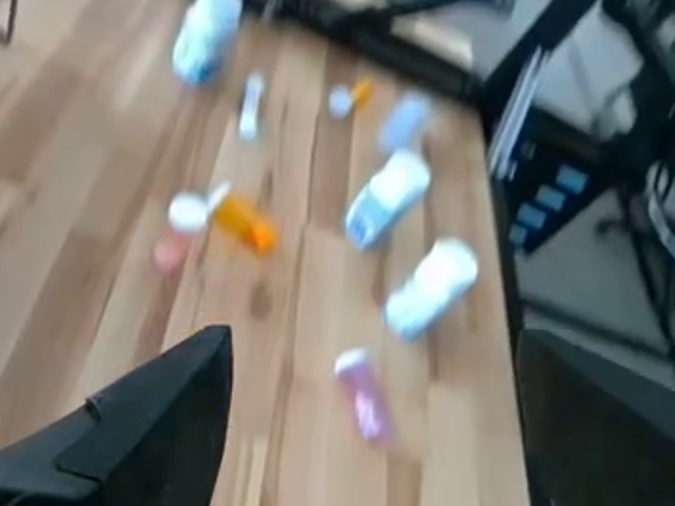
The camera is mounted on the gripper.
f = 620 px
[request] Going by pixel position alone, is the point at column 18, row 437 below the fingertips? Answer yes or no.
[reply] yes
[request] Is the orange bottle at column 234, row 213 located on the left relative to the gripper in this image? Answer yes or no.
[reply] yes
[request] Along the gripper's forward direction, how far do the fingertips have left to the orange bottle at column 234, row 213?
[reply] 402 millimetres
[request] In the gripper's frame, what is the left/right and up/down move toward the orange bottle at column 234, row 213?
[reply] left 91 millimetres and down 93 millimetres
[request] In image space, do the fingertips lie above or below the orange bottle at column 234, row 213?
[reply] below
